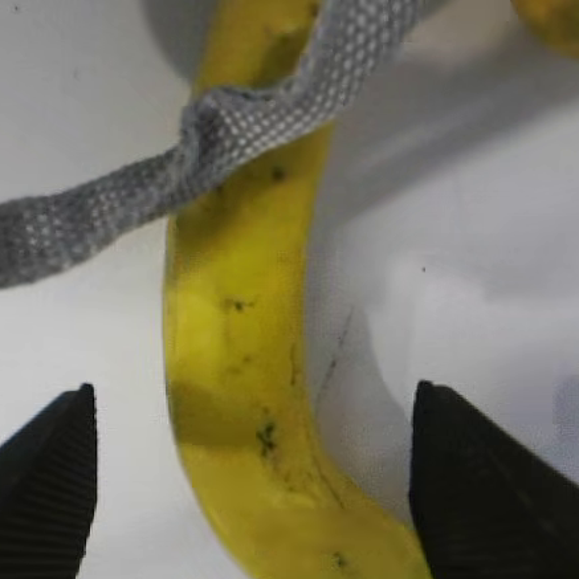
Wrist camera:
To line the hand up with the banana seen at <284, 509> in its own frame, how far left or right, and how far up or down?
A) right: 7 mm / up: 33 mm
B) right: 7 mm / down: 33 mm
B) right: 7 mm / down: 33 mm
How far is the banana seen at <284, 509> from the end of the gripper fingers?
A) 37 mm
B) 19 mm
A) 37 mm
